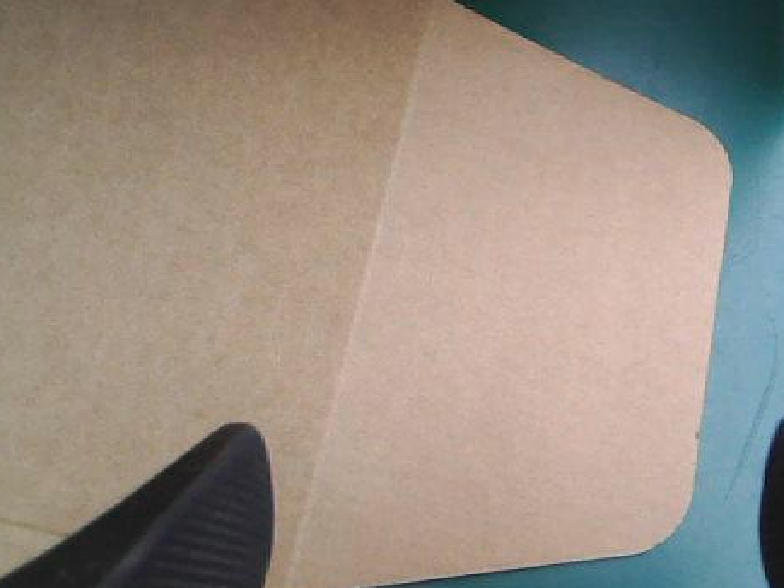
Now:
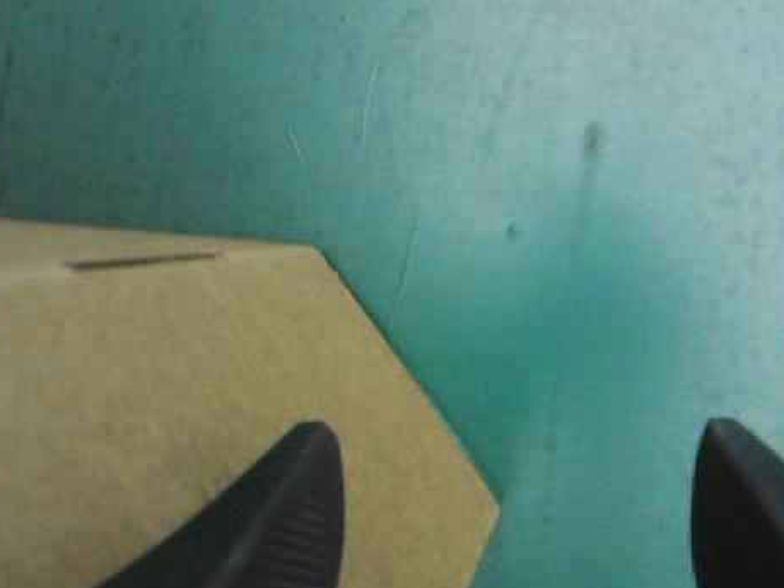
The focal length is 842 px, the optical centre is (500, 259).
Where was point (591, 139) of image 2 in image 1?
out of view
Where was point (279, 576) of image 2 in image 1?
on the gripper
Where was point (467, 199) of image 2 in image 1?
out of view
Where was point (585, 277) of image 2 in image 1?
out of view
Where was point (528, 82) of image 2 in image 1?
out of view
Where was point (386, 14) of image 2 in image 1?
out of view
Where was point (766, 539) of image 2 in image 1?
on the gripper
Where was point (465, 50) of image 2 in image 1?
out of view
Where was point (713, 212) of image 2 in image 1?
out of view
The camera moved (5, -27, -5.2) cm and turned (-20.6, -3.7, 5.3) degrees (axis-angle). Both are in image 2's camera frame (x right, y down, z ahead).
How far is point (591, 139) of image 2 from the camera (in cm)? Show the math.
Same point in image 1: out of view, so can't triangulate
Depth ~ 26.2 cm
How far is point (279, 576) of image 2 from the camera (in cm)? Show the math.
Same point in image 1: it moves with the camera, so can't triangulate
Depth ~ 9.4 cm
